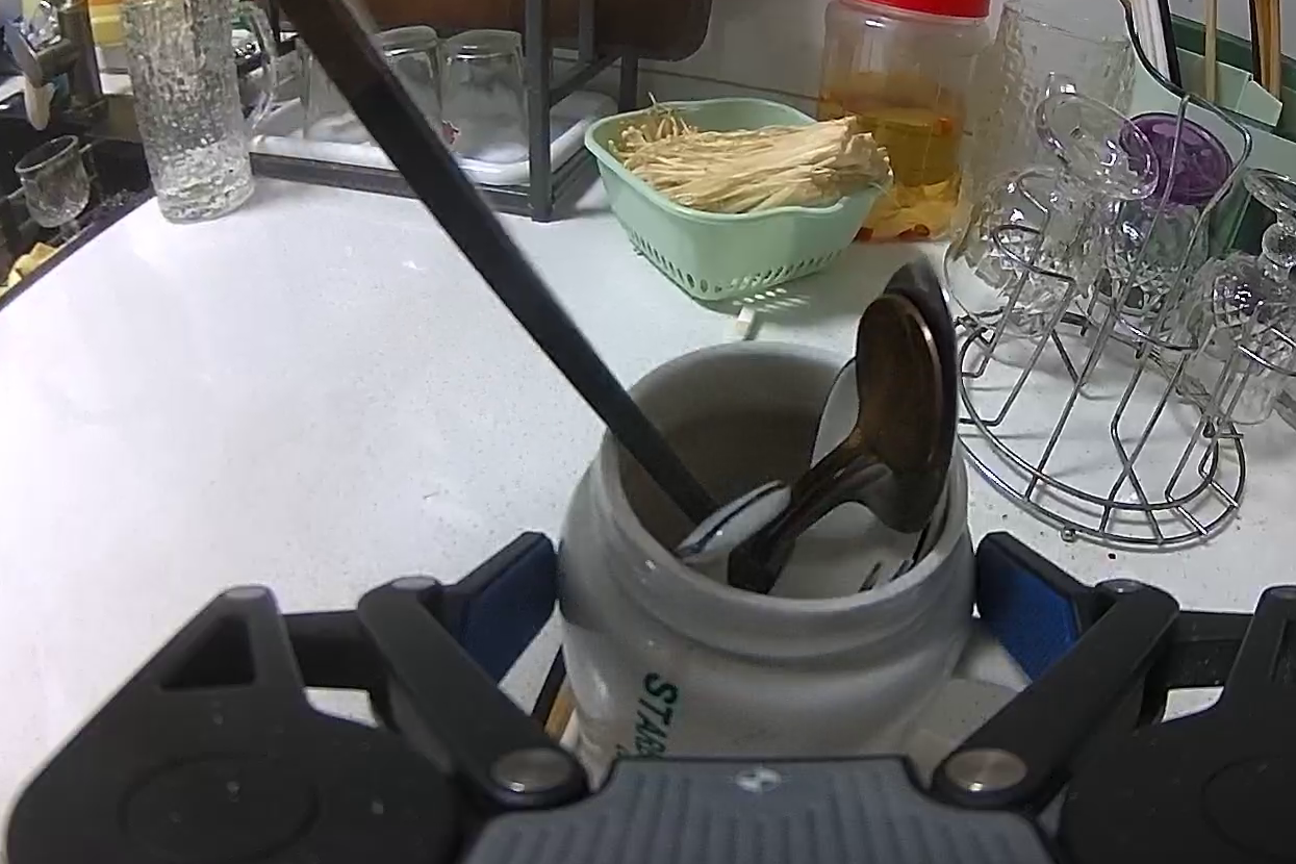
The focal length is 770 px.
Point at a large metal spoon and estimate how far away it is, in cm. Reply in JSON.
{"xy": [891, 463], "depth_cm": 11.0}
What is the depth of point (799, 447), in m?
0.152
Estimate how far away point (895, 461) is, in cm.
10.9
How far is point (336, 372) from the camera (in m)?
0.320
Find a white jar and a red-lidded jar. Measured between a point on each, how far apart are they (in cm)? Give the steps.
White jar: at (677, 661), depth ≈ 10.8 cm
Red-lidded jar: at (903, 22), depth ≈ 39.5 cm
Gap in the image plane ≈ 25.1 cm
Depth gap = 39.5 - 10.8 = 28.7 cm
Total distance = sqrt(gap in the image plane^2 + depth gap^2) = sqrt(25.1^2 + 28.7^2) = 38.1 cm
